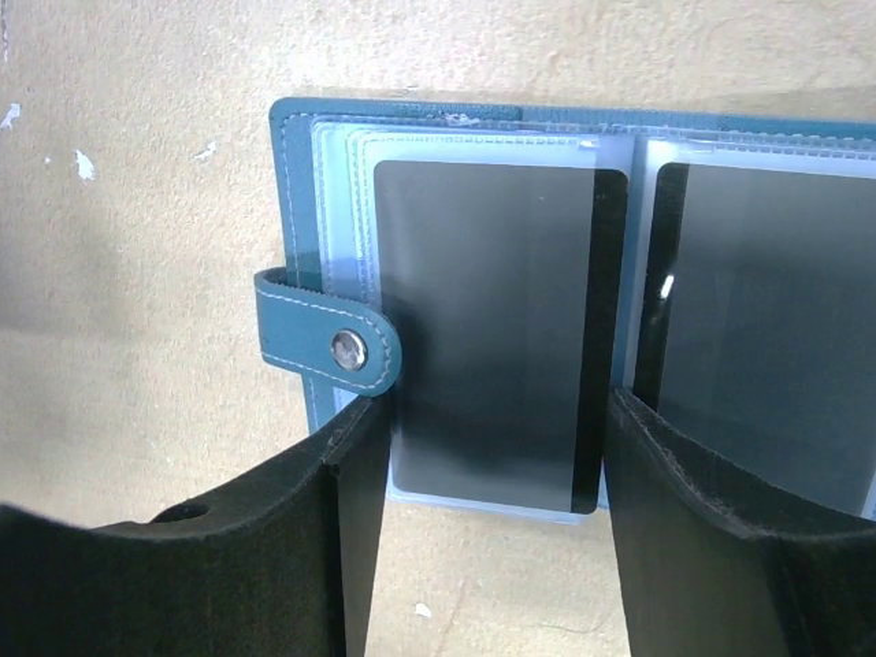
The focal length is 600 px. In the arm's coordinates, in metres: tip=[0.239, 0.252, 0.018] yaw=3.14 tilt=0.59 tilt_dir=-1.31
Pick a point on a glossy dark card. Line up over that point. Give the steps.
Glossy dark card: pixel (498, 233)
Spot straight below the gripper: (497, 399)
Gap right in the picture ≈ 0.002 m
Gap up in the picture ≈ 0.043 m
Picture right, in the arm's axes = (cos(yaw), sin(yaw)) = (cos(3.14), sin(3.14)) = (-1.000, 0.002)
Picture up, in the arm's axes = (-sin(yaw), cos(yaw)) = (-0.002, -1.000)
Move = gap right · picture right + gap up · picture up = 0.002 · (-1.000, 0.002) + 0.043 · (-0.002, -1.000) = (-0.002, -0.043) m
Target = tip + move = (0.239, 0.252) + (-0.002, -0.043) = (0.237, 0.209) m
Length of the move = √((-0.002)² + (-0.043)²) = 0.043 m
Lined up before moving (within 0.02 m)? 0.043 ≥ 0.02, so no
